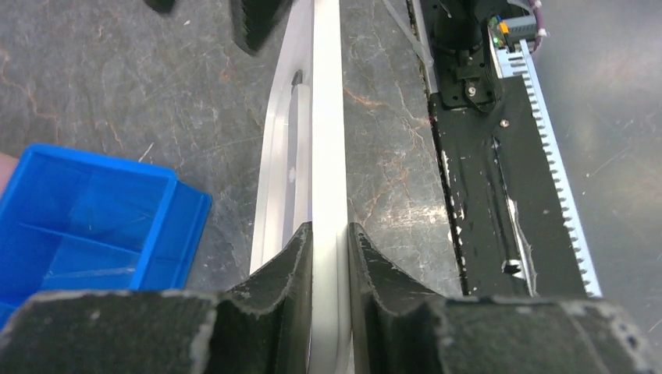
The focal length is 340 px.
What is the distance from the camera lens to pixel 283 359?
6.1 cm

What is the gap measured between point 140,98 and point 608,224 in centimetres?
60.7

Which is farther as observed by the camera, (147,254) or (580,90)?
(580,90)

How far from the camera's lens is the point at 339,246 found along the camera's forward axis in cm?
13.0

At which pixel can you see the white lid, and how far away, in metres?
(326,117), 0.154 metres

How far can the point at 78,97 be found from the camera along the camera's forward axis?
50.1 cm

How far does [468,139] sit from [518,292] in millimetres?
177

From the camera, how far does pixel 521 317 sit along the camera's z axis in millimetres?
33

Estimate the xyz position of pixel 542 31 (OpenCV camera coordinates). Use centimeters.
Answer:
(25.6, -19.5, 41.5)

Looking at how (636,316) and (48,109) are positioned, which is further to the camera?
(48,109)

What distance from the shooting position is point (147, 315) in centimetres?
3.3

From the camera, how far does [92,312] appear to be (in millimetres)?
33

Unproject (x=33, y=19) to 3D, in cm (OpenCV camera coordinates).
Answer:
(-50.9, -28.3, 56.3)

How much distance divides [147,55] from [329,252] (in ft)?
1.714

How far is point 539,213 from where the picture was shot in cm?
36.1

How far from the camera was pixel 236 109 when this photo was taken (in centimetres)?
45.6

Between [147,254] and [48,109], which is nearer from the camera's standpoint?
[147,254]

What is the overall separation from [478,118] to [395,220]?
0.160 metres
